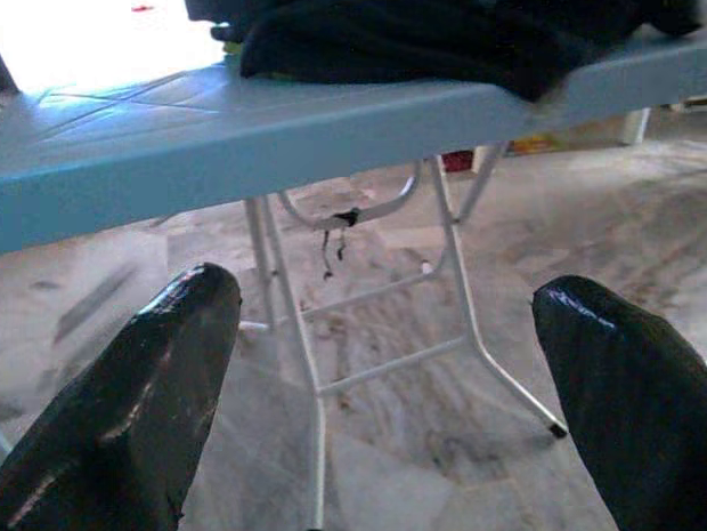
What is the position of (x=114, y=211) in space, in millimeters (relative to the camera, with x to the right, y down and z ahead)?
(-139, -31, 267)

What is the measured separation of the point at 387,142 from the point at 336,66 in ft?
0.272

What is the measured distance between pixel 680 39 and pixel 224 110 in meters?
0.351

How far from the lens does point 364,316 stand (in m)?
1.230

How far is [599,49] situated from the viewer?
1.037ft

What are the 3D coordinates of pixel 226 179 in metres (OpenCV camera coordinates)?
(-0.078, -0.052, 0.281)

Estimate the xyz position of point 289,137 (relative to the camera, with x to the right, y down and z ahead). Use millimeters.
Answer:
(-39, -78, 281)

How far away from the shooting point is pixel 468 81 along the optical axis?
309mm

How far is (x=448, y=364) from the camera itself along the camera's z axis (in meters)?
1.077

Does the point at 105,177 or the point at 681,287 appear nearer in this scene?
the point at 105,177

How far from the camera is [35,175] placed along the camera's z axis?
0.800 ft

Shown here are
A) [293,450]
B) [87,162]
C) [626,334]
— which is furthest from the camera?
[293,450]

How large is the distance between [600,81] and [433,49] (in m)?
0.124

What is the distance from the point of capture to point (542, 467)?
86.8 centimetres

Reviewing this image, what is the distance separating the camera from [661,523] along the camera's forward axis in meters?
0.064

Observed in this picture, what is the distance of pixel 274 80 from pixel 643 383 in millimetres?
352

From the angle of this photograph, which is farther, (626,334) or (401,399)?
(401,399)

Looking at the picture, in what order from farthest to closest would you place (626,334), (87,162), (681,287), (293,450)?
(681,287), (293,450), (87,162), (626,334)

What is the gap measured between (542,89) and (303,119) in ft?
0.537

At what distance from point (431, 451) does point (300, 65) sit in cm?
79.2

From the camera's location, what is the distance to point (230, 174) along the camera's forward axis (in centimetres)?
28.0

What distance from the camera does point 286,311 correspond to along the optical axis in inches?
32.93

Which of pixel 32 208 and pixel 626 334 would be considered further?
pixel 32 208
